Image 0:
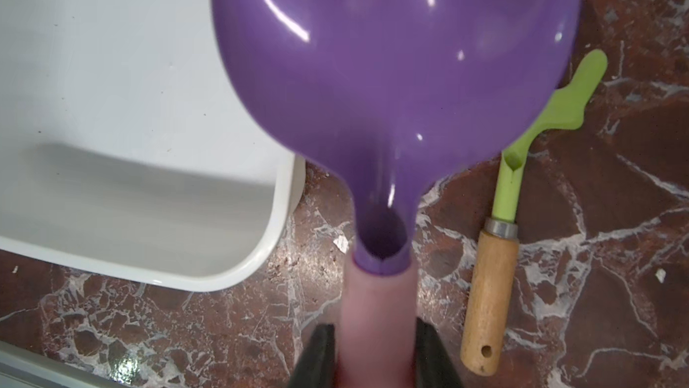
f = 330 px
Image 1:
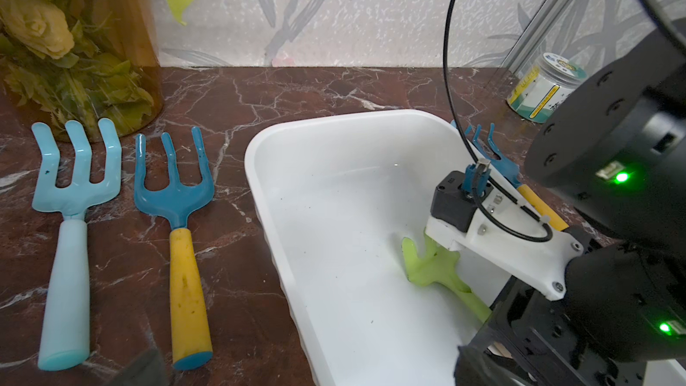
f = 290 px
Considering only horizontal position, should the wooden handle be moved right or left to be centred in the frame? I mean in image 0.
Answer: Left.
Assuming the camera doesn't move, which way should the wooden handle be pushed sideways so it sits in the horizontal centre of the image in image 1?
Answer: Right.
